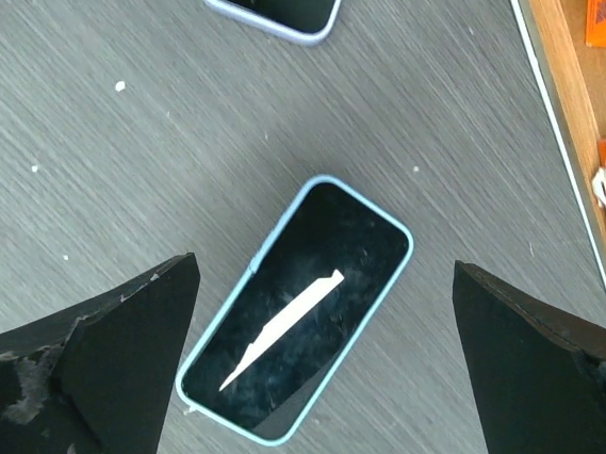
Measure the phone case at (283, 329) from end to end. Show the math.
Actual span ≈ 15.2 cm
Edges: (221, 424), (369, 201)
Apparent span = sqrt((369 - 221)^2 + (424 - 201)^2) = 268 px
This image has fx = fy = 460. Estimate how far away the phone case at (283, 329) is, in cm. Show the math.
Depth = focal length * actual span / apparent span = 460 * 15.2 / 268 = 26.1 cm
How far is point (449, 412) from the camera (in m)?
0.30
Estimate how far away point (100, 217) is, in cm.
25.0
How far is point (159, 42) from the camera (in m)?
0.25
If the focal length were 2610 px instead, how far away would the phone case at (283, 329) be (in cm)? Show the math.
Depth = focal length * actual span / apparent span = 2610 * 15.2 / 268 = 148.0 cm
